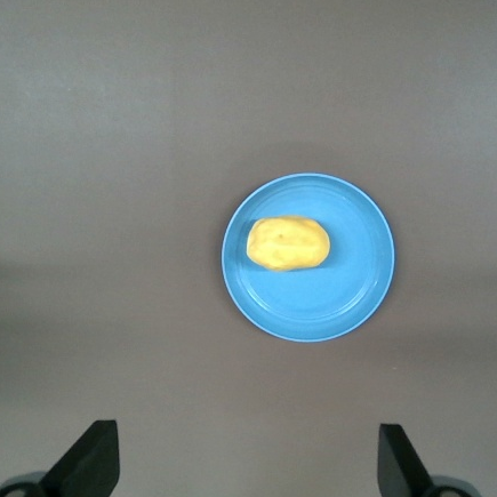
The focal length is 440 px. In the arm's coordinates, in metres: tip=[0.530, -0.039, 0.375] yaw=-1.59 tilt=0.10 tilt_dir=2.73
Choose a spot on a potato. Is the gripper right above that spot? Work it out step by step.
Potato: at (287, 242)
Where the gripper would land: (279, 265)
Gap right in the picture ≈ 0.009 m
Gap up in the picture ≈ 0.024 m
Picture right, in the arm's axes = (cos(yaw), sin(yaw)) = (cos(-1.59), sin(-1.59)) = (-0.019, -1.000)
Picture up, in the arm's axes = (-sin(yaw), cos(yaw)) = (1.000, -0.019)
Move = gap right * picture right + gap up * picture up = 0.009 * (-0.019, -1.000) + 0.024 * (1.000, -0.019) = (0.024, -0.009) m
New position = tip + move = (0.530, -0.039) + (0.024, -0.009) = (0.554, -0.048) m
Distance to move = sqrt(0.024^2 + (-0.009)^2) = 0.026 m
Lined up (within 0.02 m)? 0.026 >= 0.02, so no
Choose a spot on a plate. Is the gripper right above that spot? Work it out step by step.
Plate: at (347, 293)
Where the gripper would land: (279, 265)
Gap right in the picture ≈ 0.080 m
Gap up in the picture ≈ -0.046 m
Picture right, in the arm's axes = (cos(yaw), sin(yaw)) = (cos(-1.59), sin(-1.59)) = (-0.019, -1.000)
Picture up, in the arm's axes = (-sin(yaw), cos(yaw)) = (1.000, -0.019)
Move = gap right * picture right + gap up * picture up = 0.080 * (-0.019, -1.000) + (-0.046) * (1.000, -0.019) = (-0.048, -0.079) m
New position = tip + move = (0.530, -0.039) + (-0.048, -0.079) = (0.482, -0.118) m
Distance to move = sqrt((-0.048)^2 + (-0.079)^2) = 0.092 m
Lined up (within 0.02 m)? 0.092 >= 0.02, so no
